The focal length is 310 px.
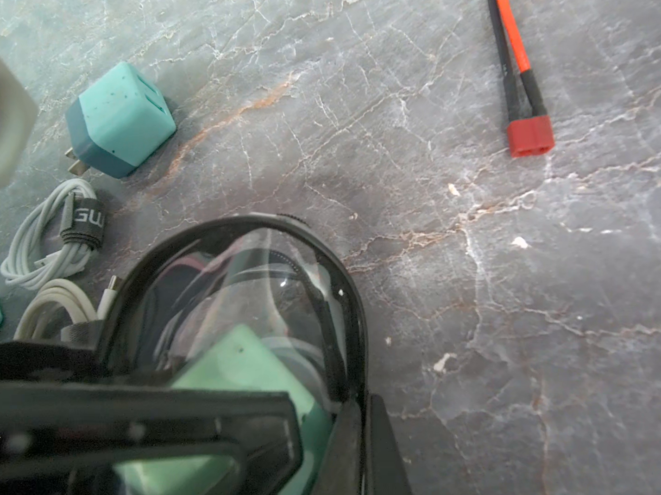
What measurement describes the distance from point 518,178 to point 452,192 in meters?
0.023

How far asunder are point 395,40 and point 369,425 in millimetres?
152

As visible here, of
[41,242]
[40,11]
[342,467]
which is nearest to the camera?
[342,467]

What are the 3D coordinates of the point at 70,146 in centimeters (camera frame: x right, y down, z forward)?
(-17.6, -6.4, 22.9)

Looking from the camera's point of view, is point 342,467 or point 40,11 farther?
point 40,11

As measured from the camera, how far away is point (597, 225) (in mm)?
94

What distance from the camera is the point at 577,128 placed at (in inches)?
4.10

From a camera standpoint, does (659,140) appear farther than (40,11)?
No

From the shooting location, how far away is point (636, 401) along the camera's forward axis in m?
0.080

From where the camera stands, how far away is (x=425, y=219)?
11.8cm

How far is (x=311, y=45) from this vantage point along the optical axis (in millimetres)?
166

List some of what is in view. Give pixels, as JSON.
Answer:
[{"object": "black-rimmed pouch", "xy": [228, 292]}]

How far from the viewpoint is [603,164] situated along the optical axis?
0.098 m

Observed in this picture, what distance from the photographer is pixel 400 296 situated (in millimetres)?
114

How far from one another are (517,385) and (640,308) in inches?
1.66

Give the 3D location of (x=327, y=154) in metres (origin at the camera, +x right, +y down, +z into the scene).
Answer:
(-0.001, -0.040, 0.144)

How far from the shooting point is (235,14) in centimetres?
19.8
